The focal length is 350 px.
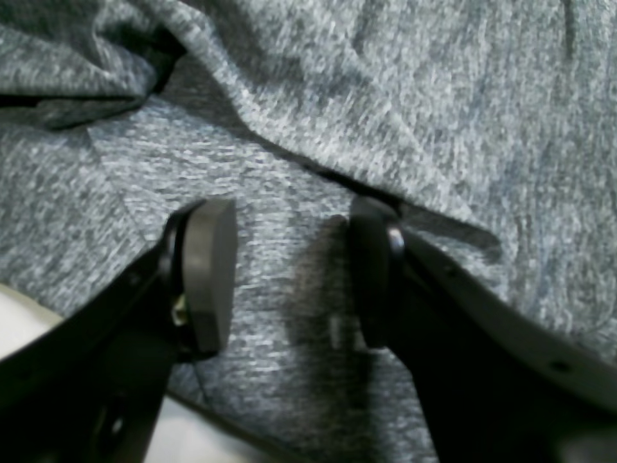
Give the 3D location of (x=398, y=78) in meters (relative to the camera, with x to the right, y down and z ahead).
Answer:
(0.031, -0.053, 0.124)

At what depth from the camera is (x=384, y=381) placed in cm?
11.1

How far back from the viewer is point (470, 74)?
13.0cm

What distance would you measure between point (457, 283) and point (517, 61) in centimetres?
10.6

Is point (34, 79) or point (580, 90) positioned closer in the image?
point (34, 79)

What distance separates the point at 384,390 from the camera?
0.111m

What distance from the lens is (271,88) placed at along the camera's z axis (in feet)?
0.362

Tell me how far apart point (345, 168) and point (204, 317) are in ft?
0.203

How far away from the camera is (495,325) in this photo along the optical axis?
0.204 ft

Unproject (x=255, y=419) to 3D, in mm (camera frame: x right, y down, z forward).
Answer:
(-16, 55, 102)

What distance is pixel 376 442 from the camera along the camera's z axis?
0.109m

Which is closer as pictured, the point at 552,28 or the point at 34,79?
the point at 34,79

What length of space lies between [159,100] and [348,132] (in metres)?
0.063

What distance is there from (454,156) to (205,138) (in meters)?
0.085

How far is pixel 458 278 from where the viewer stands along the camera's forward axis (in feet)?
0.247

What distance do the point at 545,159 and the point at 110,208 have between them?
0.149m

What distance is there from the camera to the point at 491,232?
0.401ft

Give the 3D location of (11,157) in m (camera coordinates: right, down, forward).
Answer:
(-0.089, -0.022, 0.101)

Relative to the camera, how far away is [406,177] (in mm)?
113

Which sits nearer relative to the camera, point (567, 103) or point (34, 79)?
point (34, 79)

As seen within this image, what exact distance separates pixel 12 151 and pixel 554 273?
179 mm
